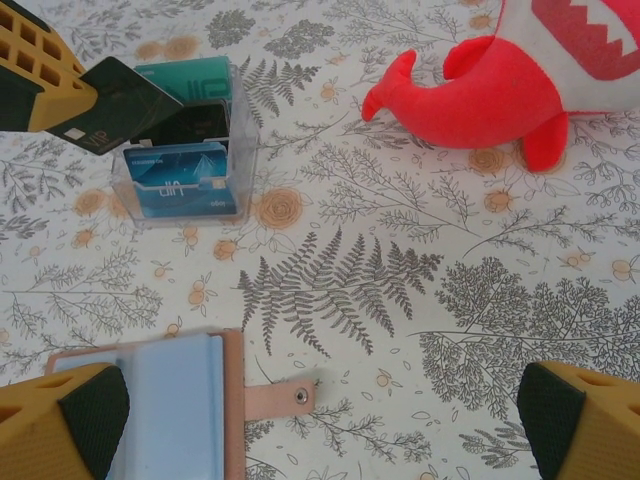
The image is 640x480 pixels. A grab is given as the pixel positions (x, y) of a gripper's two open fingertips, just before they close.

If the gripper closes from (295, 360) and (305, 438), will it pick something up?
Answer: Yes

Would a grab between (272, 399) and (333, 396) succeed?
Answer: Yes

